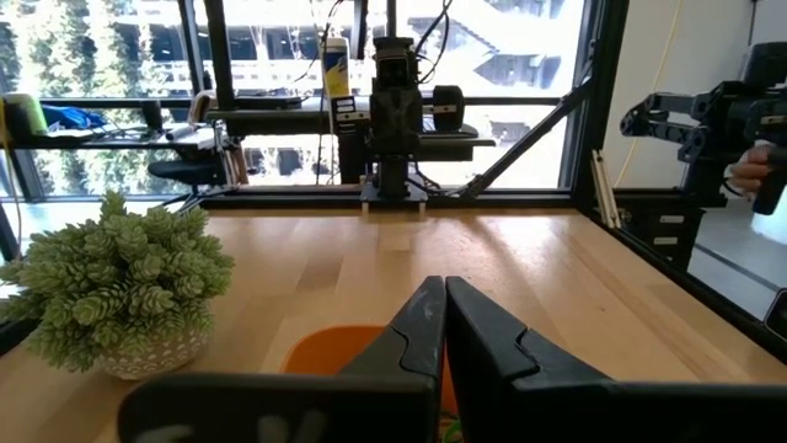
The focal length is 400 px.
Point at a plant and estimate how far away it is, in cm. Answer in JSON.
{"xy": [121, 276], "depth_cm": 28.2}
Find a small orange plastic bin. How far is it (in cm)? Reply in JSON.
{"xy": [326, 350], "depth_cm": 26.1}
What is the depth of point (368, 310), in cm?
43.3
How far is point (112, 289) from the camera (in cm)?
27.4
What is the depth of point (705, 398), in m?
0.034
